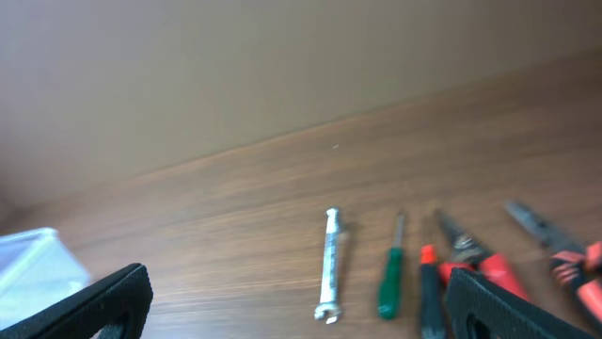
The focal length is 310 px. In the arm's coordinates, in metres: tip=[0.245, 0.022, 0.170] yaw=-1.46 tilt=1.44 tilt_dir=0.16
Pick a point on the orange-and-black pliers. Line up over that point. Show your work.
Orange-and-black pliers: pixel (473, 258)
Spot straight below the gripper: below the image
Offset right in the image ≈ 0.099 m
Offset up in the image ≈ 0.123 m
Image right, in the arm's axes = (cos(yaw), sin(yaw)) = (cos(-1.46), sin(-1.46)) = (0.111, -0.994)
Image up, in the arm's axes = (-sin(yaw), cos(yaw)) = (0.994, 0.111)
Move = offset right * image right + offset up * image up = 0.099 * (0.111, -0.994) + 0.123 * (0.994, 0.111) = (0.133, -0.085) m
Target = tip + move = (0.245, 0.022) + (0.133, -0.085) = (0.378, -0.063) m
Length of the move = sqrt(0.133^2 + (-0.085)^2) = 0.158 m
Already lined up (within 0.02 m)? 0.158 >= 0.02, so no
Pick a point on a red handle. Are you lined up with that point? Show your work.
Red handle: pixel (494, 266)
Spot straight below the gripper: below the image
Offset right in the image ≈ 0.108 m
Offset up in the image ≈ 0.107 m
Image right, in the arm's axes = (cos(yaw), sin(yaw)) = (cos(-1.46), sin(-1.46)) = (0.111, -0.994)
Image up, in the arm's axes = (-sin(yaw), cos(yaw)) = (0.994, 0.111)
Move = offset right * image right + offset up * image up = 0.108 * (0.111, -0.994) + 0.107 * (0.994, 0.111) = (0.118, -0.095) m
Target = tip + move = (0.245, 0.022) + (0.118, -0.095) = (0.363, -0.073) m
Length of the move = sqrt(0.118^2 + (-0.095)^2) = 0.151 m
Lined up (within 0.02 m)? 0.151 >= 0.02, so no
